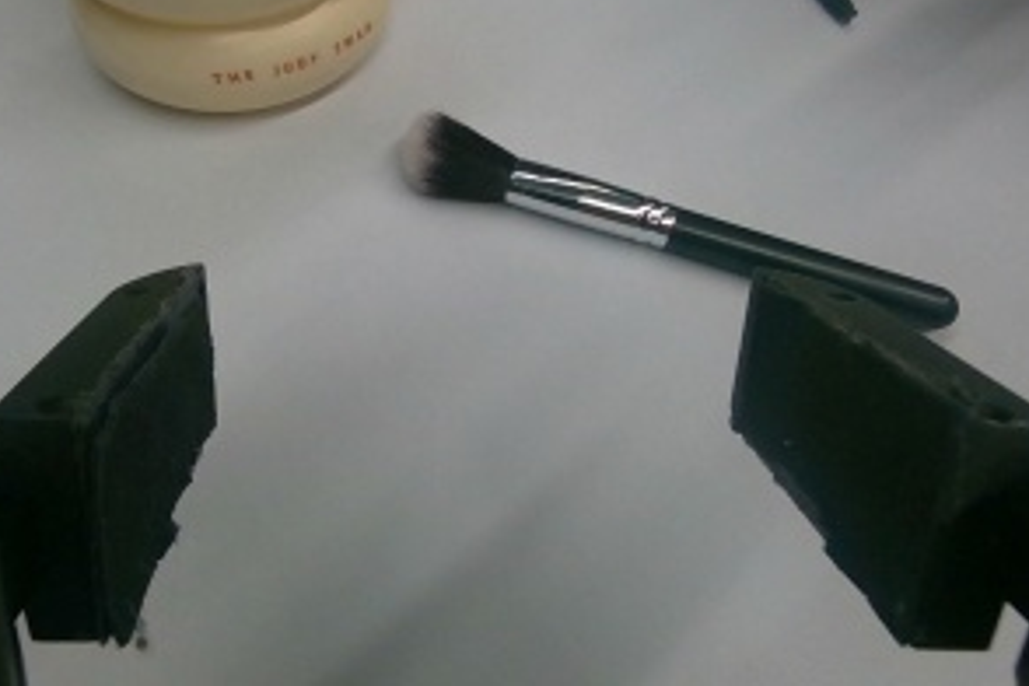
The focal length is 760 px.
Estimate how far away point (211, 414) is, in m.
0.097
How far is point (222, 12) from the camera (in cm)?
20.3
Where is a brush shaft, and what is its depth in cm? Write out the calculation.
Pixel: (726, 246)
Edge pixels: (675, 231), (953, 314)
Span in the image = √((953 - 675)² + (314 - 231)²) = 290 px
Physical span ≈ 7.1 cm
Depth = focal length · physical span / span in the image = 760 · 7.1 / 290 = 18.6 cm
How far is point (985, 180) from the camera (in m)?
0.233
